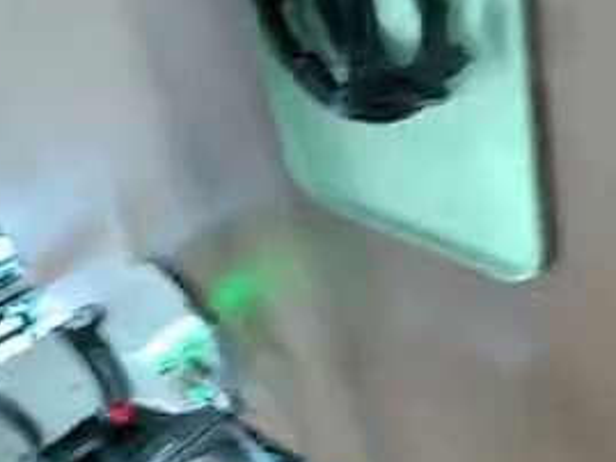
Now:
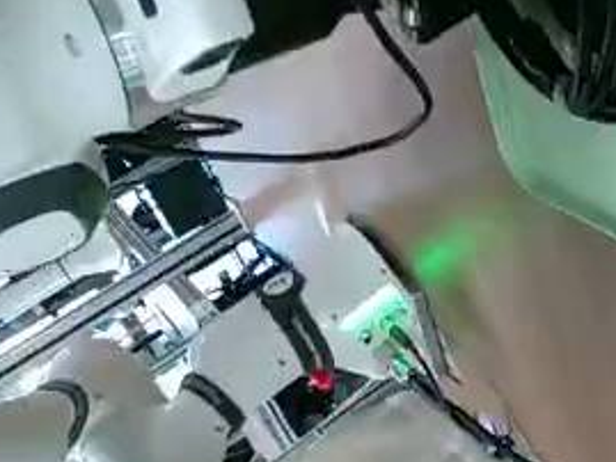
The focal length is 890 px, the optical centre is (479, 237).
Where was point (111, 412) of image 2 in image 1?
out of view
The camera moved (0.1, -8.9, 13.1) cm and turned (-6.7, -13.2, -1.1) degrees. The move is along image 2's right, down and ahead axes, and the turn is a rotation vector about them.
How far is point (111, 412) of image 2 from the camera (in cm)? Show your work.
In image 1: out of view, so can't triangulate
Depth ≈ 90.5 cm
